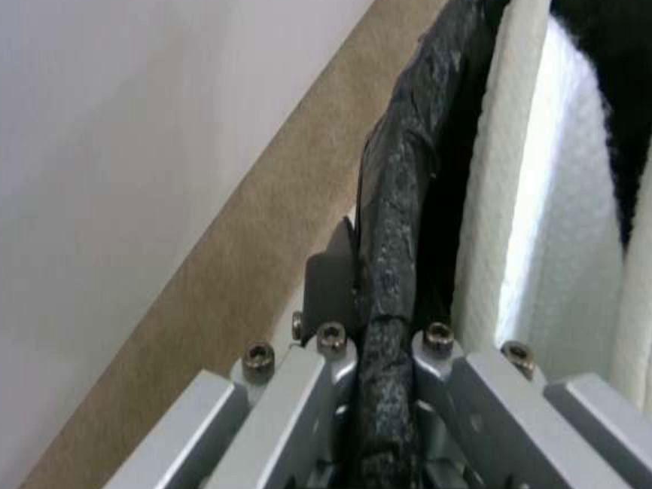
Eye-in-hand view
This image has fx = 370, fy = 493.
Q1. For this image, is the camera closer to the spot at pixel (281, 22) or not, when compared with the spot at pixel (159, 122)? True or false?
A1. false

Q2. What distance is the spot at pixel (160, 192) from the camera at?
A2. 424 mm

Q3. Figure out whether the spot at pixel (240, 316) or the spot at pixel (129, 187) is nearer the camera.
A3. the spot at pixel (129, 187)

